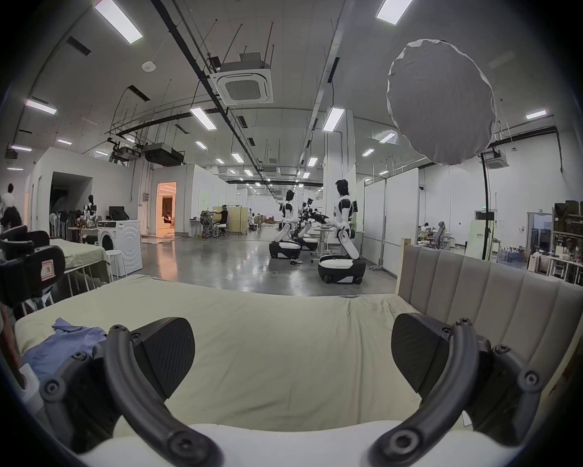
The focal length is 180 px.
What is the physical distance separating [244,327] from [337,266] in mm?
1995

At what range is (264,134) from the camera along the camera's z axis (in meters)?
7.758

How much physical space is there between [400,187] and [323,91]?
315.2 cm

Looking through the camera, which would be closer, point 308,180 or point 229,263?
point 229,263

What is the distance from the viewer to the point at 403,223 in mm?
2547

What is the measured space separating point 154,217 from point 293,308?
828.6cm

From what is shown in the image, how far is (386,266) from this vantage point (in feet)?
9.880

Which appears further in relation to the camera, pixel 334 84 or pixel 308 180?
pixel 308 180

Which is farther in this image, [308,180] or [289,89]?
[308,180]

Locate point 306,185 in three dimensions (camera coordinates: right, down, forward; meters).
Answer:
(0.760, -2.338, 8.507)

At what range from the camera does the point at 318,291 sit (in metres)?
2.264

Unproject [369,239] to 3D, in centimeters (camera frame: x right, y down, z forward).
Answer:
(179.6, 14.6, 381.4)

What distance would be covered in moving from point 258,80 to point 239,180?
20.000 ft

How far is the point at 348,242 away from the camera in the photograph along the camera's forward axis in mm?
2596

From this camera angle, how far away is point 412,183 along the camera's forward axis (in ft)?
7.338

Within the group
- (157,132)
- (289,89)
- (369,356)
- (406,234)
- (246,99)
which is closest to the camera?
(369,356)

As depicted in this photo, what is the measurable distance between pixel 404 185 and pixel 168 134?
906.8 centimetres

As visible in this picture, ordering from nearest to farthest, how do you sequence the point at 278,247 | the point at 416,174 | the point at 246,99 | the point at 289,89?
the point at 416,174 < the point at 246,99 < the point at 278,247 < the point at 289,89

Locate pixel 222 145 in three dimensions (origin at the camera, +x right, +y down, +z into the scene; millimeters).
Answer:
(-3558, -4583, 8036)

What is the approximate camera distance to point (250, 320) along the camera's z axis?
728 mm

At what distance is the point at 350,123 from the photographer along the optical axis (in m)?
5.720

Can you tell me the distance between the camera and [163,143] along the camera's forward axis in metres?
4.848

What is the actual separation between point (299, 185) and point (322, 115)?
137.79 inches
